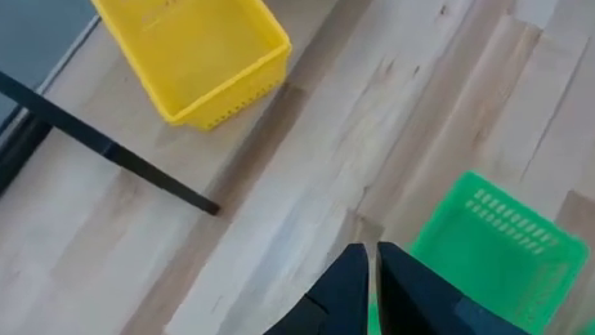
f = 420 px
Estimate how far point (509, 257) lies from point (515, 281) in the physical scene.
A. 2.2 centimetres
B. 4.5 centimetres
=> A
need distance point (399, 235) to point (397, 156)
A. 5.0 centimetres
B. 3.2 centimetres
C. 7.7 centimetres
=> C
What distance is point (195, 135) from the camera at?
A. 39.2 centimetres
B. 11.6 centimetres
C. 6.3 centimetres
D. 21.3 centimetres
=> A
Give the depth of point (509, 257) relative to the camera.
A. 98.6 centimetres
B. 163.7 centimetres
C. 59.4 centimetres
D. 35.8 centimetres
=> D
Find the real distance, not the image one, between point (195, 135) and point (287, 202).
A. 16.2 centimetres
B. 10.6 centimetres
=> B
